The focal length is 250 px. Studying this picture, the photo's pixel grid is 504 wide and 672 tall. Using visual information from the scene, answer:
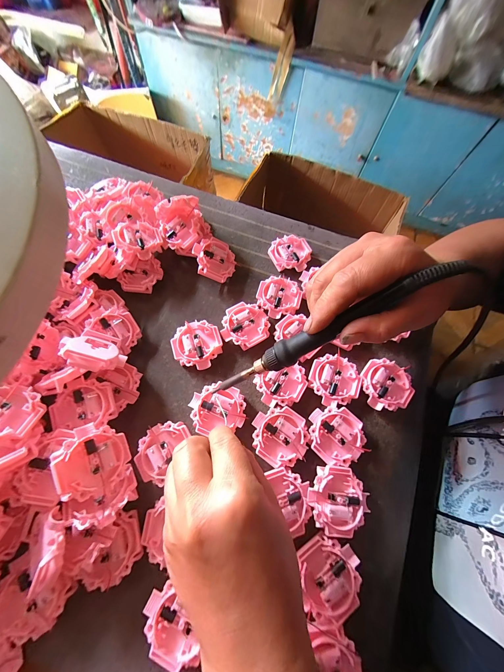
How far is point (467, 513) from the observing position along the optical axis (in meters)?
0.218

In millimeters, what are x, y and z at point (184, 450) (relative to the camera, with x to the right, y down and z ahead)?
(-45, 76, 164)

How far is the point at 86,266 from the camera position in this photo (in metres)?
0.271

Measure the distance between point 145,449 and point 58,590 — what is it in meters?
0.113

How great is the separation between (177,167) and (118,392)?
2.695 feet

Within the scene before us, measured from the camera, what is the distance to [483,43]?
2.477 feet

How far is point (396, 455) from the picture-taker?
0.815ft

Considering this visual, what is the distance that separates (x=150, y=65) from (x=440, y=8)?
1.040 meters

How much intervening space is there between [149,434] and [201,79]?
1.368 meters

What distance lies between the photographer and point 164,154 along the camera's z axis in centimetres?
77.6

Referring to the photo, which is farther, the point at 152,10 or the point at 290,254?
the point at 152,10

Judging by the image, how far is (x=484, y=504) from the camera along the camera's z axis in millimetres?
211

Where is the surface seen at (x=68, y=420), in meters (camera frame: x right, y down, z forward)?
(-0.166, 0.077, 0.225)

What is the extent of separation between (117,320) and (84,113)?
33.31 inches

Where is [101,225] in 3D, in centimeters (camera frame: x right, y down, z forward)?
(-18.6, -13.7, 30.7)

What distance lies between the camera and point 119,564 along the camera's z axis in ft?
0.653

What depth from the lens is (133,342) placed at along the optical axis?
0.272m

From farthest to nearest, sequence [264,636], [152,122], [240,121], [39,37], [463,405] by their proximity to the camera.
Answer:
[39,37]
[240,121]
[152,122]
[463,405]
[264,636]

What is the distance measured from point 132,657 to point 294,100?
54.66 inches

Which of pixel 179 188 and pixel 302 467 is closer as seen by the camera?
pixel 302 467

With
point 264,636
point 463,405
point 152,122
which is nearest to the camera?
point 264,636

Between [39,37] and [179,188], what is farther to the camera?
[39,37]

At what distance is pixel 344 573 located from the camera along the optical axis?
0.654 feet
